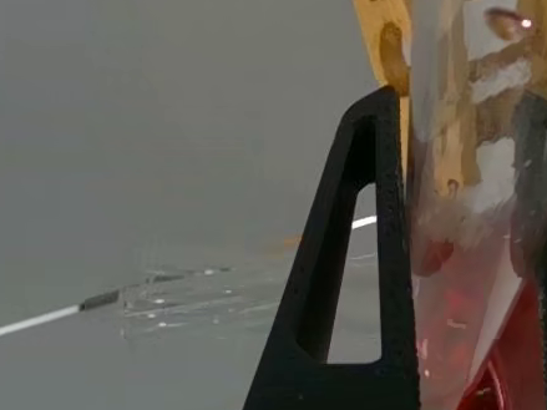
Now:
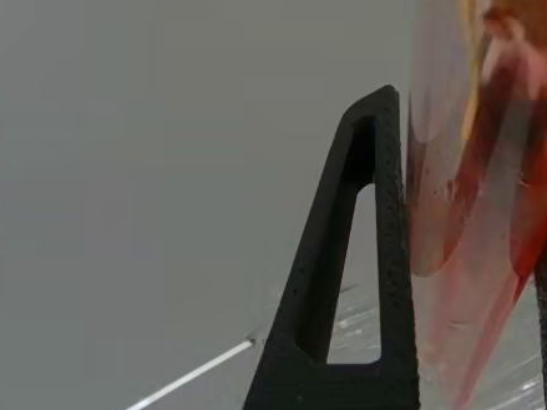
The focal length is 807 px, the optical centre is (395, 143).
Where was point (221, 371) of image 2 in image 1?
[33, 333]
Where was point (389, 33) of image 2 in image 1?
[289, 41]
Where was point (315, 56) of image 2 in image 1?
[212, 44]
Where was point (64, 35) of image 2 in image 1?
out of view
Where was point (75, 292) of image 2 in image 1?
out of view
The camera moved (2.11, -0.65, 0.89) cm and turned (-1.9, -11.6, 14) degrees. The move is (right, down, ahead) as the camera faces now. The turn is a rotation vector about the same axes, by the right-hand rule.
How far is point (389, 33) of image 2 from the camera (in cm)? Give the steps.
Same point in image 1: (289, 41)
Lens distortion: small
With the camera's turn undone = (289, 41) rotated by (1.9, 11.6, -14) degrees = (427, 24)
Shift in x = 427 - 389 = 38 px
Pixels from centre = 427 - 395 = 32 px
Depth = (focal length * move right - pixels from centre * move ahead) / shift = (807 * 2.11 - 32 * 0.89) / 38 = (1702.77 - 28.48) / 38 = 1674.29 / 38 = 44.1 cm
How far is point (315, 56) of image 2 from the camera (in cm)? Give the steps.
Same point in image 1: (212, 44)
Lens distortion: small
With the camera's turn undone = (212, 44) rotated by (1.9, 11.6, -14) degrees = (355, 47)
Shift in x = 355 - 315 = 40 px
Pixels from centre = 355 - 395 = -40 px
Depth = (focal length * move right - pixels from centre * move ahead) / shift = (807 * 2.11 - (-40) * 0.89) / 40 = (1702.77 - (-35.6)) / 40 = 1738.37 / 40 = 43.5 cm
